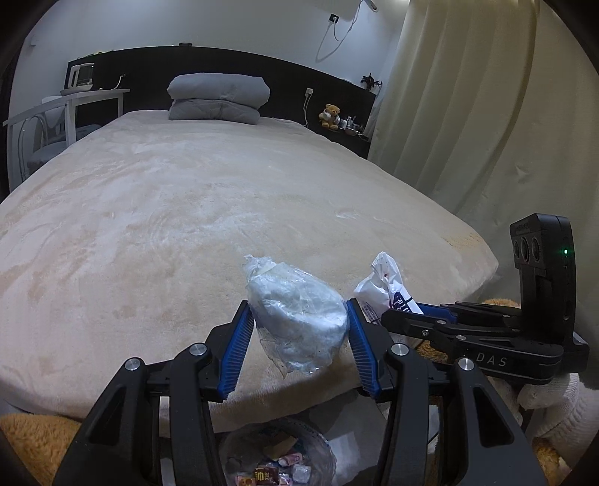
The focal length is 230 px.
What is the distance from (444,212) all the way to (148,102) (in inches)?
82.00

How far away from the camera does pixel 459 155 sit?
45.90 inches

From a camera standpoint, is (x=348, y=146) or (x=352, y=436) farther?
(x=348, y=146)

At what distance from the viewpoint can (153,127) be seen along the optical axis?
85.0 cm

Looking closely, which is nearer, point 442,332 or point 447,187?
point 442,332

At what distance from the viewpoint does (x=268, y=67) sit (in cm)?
149.4

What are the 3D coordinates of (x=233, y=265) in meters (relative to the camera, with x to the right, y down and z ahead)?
(-0.079, 0.019, 0.265)

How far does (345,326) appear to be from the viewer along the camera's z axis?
0.334ft

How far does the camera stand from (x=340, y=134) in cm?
197.9

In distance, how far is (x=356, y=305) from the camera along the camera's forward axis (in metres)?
0.11

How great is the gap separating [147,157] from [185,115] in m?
0.96

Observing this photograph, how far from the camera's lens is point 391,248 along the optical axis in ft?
1.31

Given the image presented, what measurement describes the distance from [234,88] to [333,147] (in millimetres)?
775

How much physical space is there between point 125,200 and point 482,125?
170.3 cm

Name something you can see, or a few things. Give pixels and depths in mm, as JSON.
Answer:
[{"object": "folded grey duvet", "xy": [219, 97], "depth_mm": 1170}, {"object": "teddy bear", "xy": [330, 116], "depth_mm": 1911}, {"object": "wide bed", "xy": [187, 224], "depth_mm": 304}, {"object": "pale curtain", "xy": [467, 111], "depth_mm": 1047}, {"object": "long dark headboard", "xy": [284, 75], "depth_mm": 1593}, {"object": "plastic wad", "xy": [297, 310], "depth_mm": 97}]

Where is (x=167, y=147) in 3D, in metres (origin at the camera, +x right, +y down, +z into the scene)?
(-0.407, -0.312, 0.572)

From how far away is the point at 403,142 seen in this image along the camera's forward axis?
5.777 ft

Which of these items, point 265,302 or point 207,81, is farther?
point 207,81
